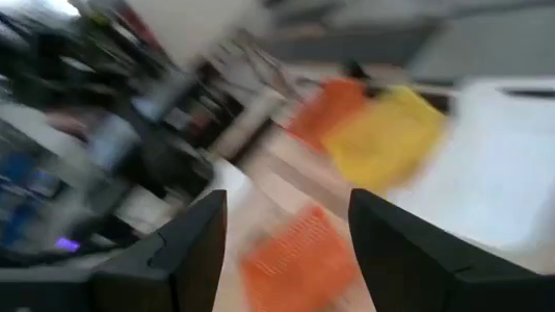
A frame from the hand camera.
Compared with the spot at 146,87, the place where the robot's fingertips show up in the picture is lower.
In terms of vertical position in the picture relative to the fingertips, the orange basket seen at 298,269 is further down.
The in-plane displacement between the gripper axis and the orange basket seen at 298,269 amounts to 50 mm to the right and 288 mm down.
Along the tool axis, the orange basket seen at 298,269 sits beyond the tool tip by 310 mm.
